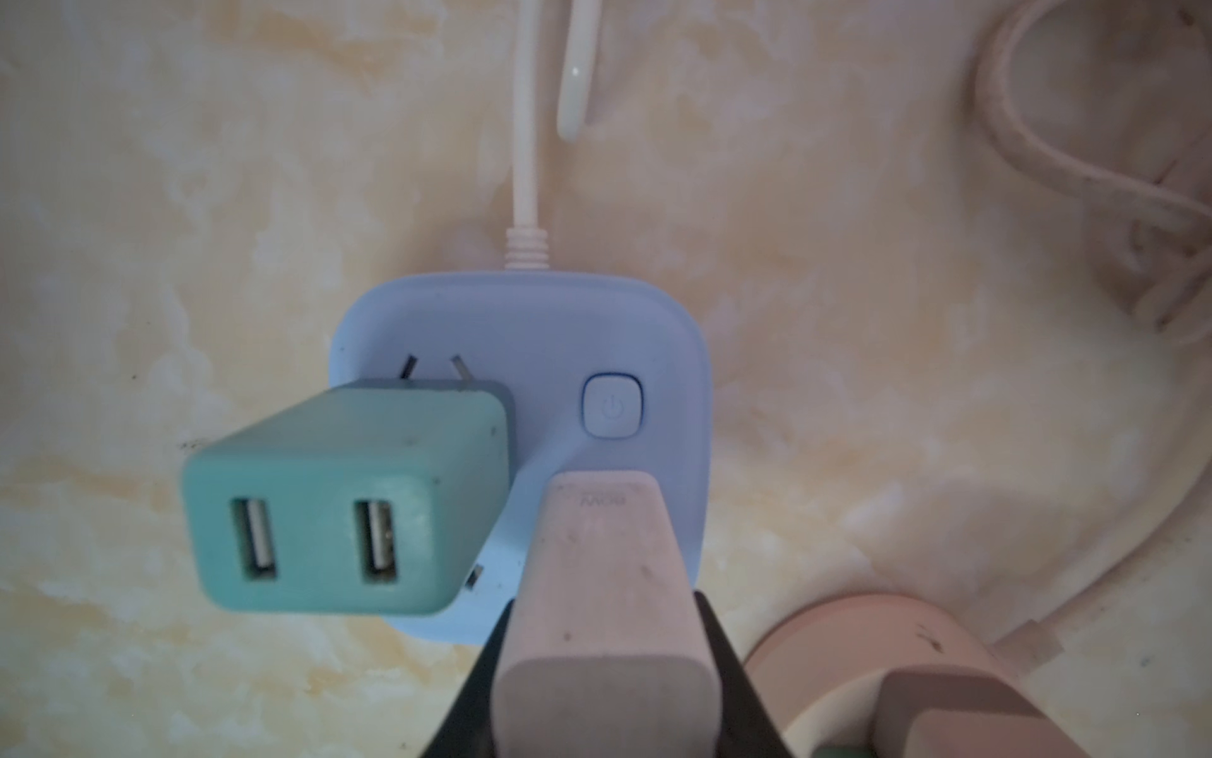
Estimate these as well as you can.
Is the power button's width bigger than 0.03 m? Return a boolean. False
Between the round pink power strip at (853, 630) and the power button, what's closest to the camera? The power button
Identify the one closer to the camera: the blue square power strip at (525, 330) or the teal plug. The teal plug
